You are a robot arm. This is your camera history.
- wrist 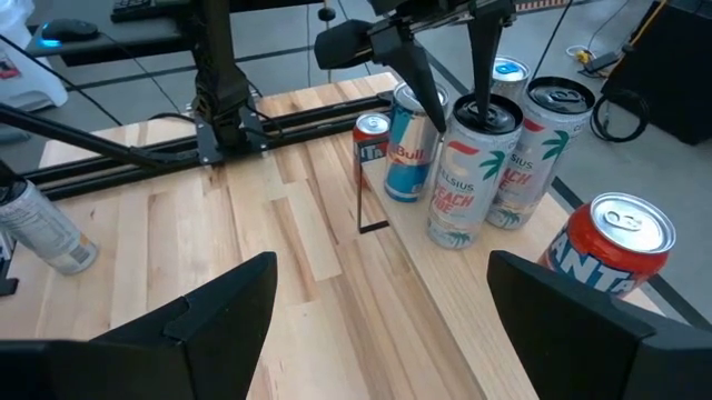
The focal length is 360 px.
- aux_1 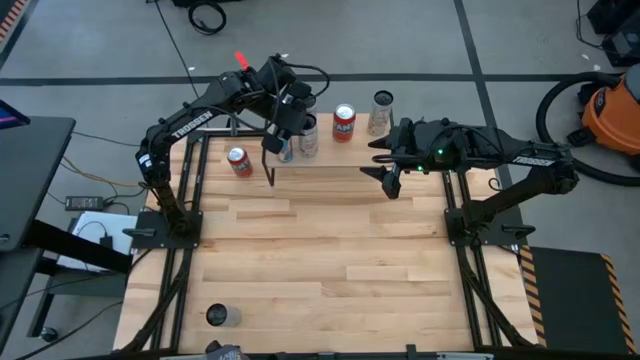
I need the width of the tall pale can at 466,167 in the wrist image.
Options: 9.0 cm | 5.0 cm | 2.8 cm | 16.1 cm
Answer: 5.0 cm
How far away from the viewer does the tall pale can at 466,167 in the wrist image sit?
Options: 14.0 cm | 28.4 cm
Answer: 28.4 cm
